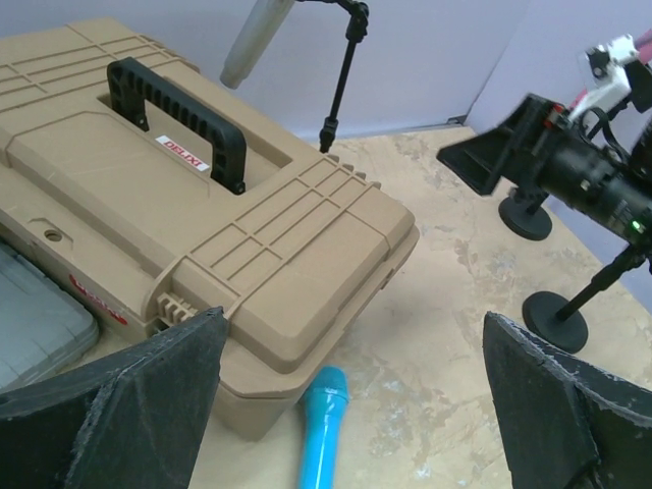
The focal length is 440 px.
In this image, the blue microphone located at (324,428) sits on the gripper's left.
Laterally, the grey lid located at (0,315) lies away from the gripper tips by 34.6 centimeters left.
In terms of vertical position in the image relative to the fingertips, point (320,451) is further down.
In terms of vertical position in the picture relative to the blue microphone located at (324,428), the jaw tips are further up.
